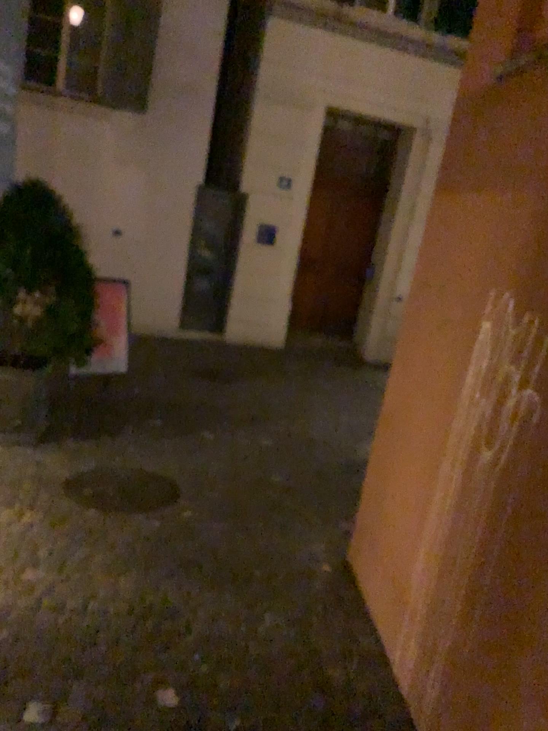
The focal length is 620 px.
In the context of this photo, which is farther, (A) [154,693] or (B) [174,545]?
(B) [174,545]

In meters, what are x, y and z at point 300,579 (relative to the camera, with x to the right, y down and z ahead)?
(0.14, 1.17, 3.25)

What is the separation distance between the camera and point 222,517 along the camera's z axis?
383 cm

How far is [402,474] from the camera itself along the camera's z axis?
2.87m

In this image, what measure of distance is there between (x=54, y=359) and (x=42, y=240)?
2.76 ft

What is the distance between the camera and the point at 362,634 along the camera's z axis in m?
2.87

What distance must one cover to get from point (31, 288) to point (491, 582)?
11.4 feet

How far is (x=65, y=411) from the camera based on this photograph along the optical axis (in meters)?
4.81

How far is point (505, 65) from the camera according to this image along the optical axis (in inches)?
98.0

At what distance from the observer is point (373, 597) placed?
2.99 meters

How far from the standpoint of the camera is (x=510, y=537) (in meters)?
1.89

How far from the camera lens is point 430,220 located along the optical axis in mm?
2977

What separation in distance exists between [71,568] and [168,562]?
0.49 meters

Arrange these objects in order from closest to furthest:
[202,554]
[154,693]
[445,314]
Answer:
[154,693]
[445,314]
[202,554]

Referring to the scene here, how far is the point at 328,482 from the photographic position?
4.70 m

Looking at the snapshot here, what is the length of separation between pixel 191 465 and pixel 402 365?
2.10m

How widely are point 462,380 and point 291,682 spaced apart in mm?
1409

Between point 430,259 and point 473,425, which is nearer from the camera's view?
point 473,425

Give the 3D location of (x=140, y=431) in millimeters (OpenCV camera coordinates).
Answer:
(-1077, 596, 4988)

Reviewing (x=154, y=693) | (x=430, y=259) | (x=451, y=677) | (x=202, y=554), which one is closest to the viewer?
(x=451, y=677)

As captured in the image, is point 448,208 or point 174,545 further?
point 174,545

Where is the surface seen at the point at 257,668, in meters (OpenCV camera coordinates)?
(-0.07, 1.29, 2.56)

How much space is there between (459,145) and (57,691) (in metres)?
2.77
